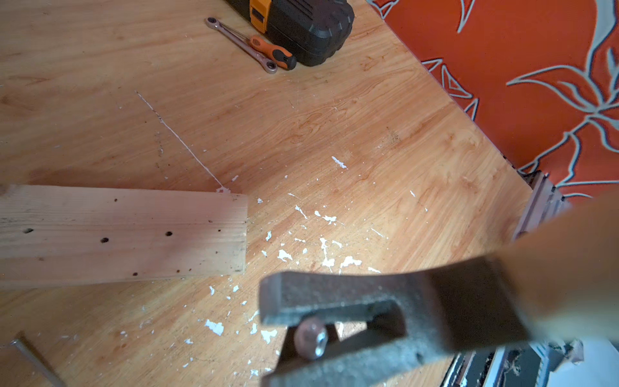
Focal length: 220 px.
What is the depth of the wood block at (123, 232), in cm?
18.9
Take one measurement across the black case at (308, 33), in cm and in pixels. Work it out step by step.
True span ≈ 15.2 cm
Opposite edges: (266, 33), (349, 33)
Span in pixels = 349 - 266 = 83 px
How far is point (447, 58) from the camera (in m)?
0.571
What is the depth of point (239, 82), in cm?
34.8
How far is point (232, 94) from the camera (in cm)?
33.5
